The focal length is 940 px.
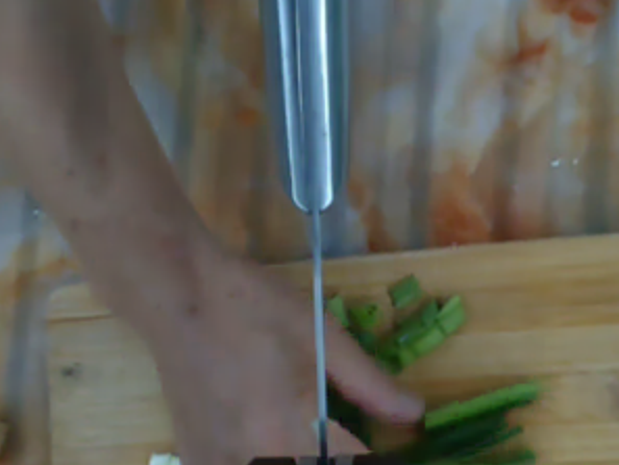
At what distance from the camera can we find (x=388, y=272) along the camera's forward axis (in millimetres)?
428

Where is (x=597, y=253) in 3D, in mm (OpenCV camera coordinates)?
(124, 9, 405)

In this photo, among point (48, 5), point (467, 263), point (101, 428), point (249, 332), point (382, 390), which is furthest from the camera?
point (101, 428)

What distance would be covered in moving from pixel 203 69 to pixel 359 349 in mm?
169

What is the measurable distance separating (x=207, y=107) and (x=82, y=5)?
13.0cm

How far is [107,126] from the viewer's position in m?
0.35

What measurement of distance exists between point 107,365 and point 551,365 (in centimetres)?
20.9

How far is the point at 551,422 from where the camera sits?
405 millimetres

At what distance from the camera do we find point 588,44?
426 millimetres

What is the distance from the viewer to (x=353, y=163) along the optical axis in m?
0.45

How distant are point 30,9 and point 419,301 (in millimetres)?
204

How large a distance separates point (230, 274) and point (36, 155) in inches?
3.30

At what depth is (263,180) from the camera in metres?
0.46

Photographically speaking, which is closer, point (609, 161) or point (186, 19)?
point (609, 161)

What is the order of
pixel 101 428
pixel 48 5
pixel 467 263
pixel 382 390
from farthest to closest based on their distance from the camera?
1. pixel 101 428
2. pixel 467 263
3. pixel 382 390
4. pixel 48 5

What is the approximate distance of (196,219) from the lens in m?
0.37

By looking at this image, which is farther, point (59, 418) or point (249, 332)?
point (59, 418)

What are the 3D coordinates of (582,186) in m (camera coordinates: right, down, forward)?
(0.124, -0.021, 0.423)

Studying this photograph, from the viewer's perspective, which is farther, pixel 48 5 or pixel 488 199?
pixel 488 199

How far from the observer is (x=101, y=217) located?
1.151ft

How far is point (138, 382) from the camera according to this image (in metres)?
0.45

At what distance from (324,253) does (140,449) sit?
0.418 ft

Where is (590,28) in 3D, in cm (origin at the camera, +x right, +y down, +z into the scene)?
(12.8, -9.3, 42.6)
